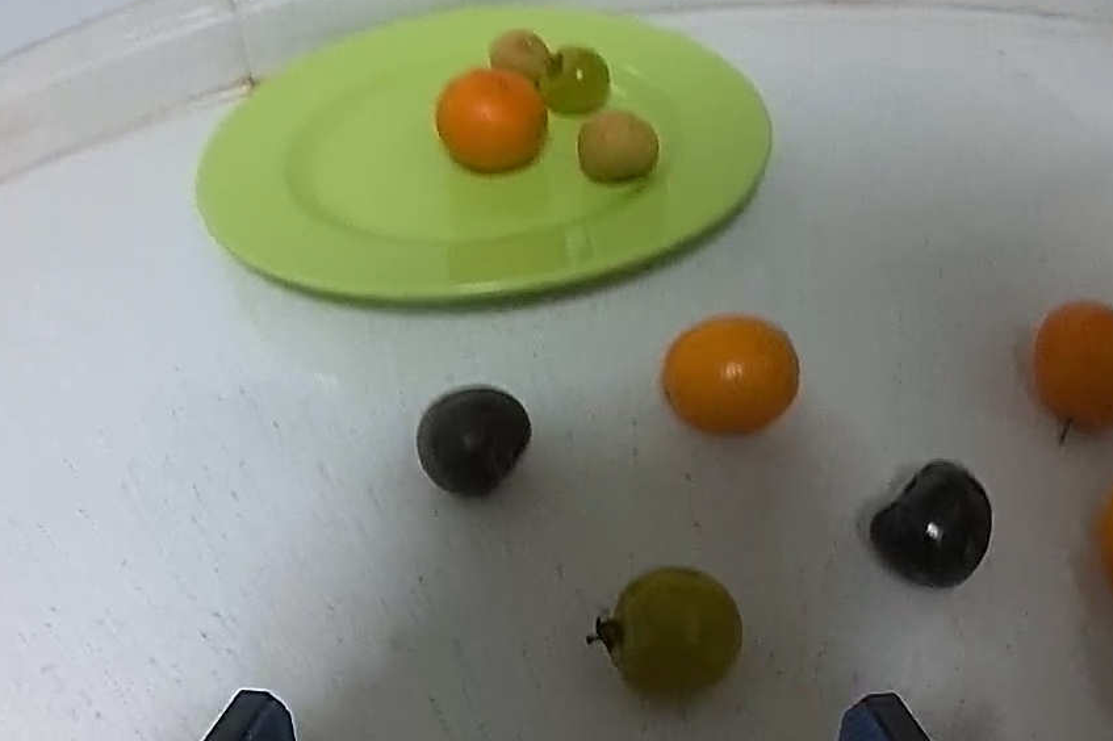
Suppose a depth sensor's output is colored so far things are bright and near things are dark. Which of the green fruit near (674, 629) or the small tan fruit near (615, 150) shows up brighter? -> The small tan fruit.
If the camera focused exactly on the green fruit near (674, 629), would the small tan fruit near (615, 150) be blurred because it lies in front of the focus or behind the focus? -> Behind the focus.
